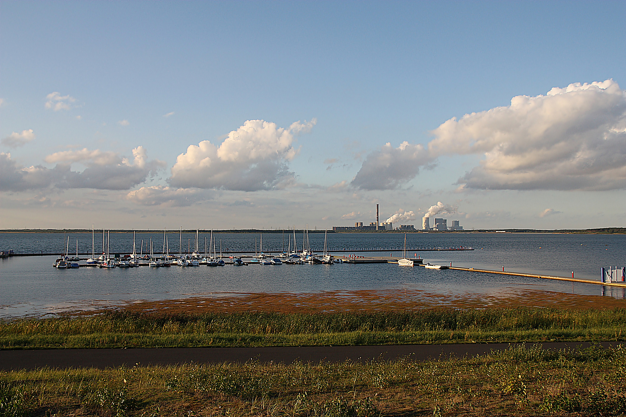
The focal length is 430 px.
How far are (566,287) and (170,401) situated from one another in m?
61.4

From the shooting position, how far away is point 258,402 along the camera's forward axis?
11.1 metres

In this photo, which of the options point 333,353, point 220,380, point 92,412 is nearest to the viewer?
point 92,412

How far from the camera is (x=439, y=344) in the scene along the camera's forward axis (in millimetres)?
21125

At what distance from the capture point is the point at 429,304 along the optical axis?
44.8 meters

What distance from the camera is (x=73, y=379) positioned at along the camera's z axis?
13648 mm

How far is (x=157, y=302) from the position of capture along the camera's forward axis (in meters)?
47.0

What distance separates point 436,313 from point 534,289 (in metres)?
33.9

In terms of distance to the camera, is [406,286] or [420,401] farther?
[406,286]

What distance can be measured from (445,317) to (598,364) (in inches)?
610

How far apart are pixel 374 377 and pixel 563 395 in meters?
5.18

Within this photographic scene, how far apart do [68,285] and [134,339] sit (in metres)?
50.2

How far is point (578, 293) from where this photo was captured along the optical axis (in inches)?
2092

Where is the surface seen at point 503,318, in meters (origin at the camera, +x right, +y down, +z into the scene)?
(12.74, 7.39, 29.03)

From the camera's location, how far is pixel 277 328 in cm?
2623

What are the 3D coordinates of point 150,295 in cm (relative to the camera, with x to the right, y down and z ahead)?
(-2006, 1078, 5341)

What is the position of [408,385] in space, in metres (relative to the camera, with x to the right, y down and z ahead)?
(2.90, 5.37, 13.18)

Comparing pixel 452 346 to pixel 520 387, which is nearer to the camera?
pixel 520 387

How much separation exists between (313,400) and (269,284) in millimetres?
56320

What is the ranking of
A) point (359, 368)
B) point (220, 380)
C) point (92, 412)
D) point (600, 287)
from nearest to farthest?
point (92, 412) → point (220, 380) → point (359, 368) → point (600, 287)

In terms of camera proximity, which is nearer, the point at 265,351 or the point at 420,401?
the point at 420,401

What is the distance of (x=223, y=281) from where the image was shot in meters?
71.0

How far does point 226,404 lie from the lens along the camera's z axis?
1124cm
